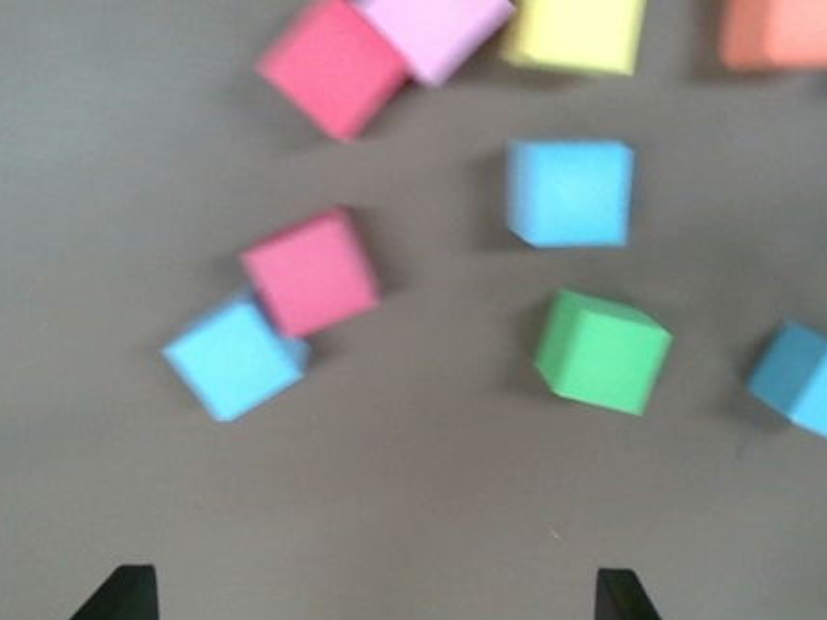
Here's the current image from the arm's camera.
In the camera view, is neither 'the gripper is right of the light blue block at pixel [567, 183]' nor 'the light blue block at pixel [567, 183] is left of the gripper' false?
no
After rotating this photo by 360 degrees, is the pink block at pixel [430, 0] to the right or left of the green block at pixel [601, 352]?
left
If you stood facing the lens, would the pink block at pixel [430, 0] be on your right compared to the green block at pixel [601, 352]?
yes
